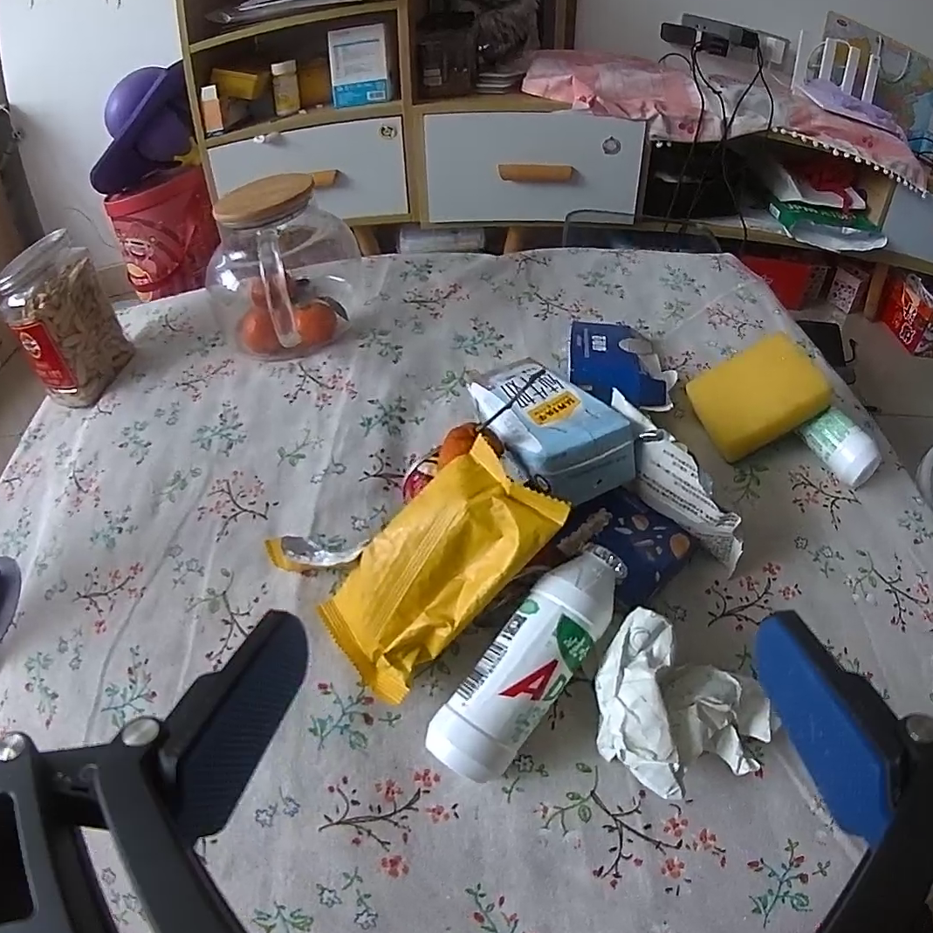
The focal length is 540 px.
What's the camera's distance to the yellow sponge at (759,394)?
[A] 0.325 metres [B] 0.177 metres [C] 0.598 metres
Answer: [A] 0.325 metres
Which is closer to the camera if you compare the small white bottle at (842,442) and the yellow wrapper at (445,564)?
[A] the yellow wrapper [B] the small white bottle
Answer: [A] the yellow wrapper
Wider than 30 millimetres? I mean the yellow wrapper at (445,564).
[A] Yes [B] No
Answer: [A] Yes
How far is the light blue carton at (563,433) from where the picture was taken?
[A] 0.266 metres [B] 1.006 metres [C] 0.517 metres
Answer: [A] 0.266 metres
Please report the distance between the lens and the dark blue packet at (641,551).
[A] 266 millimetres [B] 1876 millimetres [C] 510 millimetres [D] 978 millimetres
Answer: [A] 266 millimetres
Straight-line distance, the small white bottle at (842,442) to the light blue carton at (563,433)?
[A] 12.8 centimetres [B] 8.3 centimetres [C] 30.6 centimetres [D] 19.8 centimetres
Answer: [D] 19.8 centimetres
